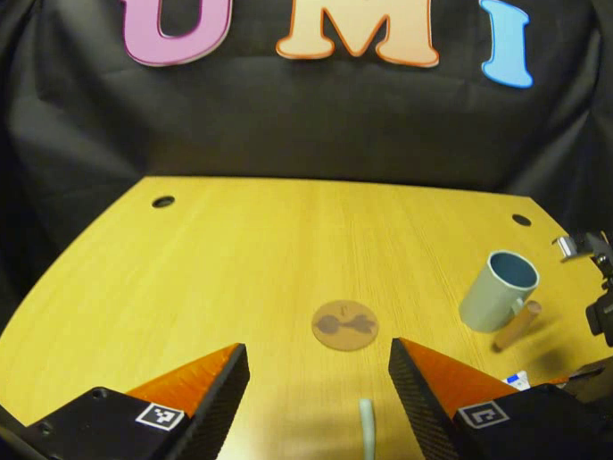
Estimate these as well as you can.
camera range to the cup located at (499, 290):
25.7 centimeters
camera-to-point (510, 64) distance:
47.3 centimeters
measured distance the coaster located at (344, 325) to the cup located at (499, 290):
18.5 centimeters
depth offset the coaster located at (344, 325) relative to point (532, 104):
-22.2 centimeters
